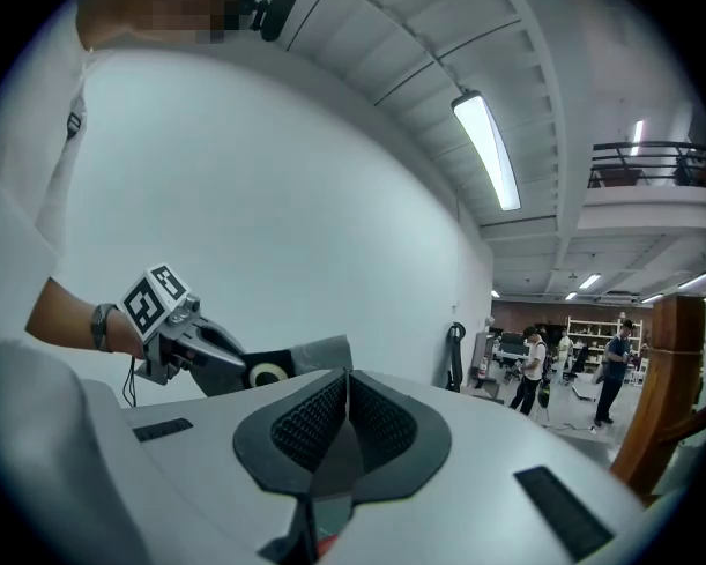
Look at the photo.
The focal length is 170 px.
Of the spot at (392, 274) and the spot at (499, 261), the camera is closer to the spot at (392, 274).
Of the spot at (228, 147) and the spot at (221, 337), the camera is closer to the spot at (221, 337).
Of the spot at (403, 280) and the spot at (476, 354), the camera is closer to the spot at (403, 280).
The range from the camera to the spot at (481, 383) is 136.9 centimeters.
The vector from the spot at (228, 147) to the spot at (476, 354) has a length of 310.4 centimeters.
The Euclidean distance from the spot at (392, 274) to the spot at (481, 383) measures 153.0 centimeters.
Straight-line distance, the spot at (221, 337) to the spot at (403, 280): 98.5 centimeters.
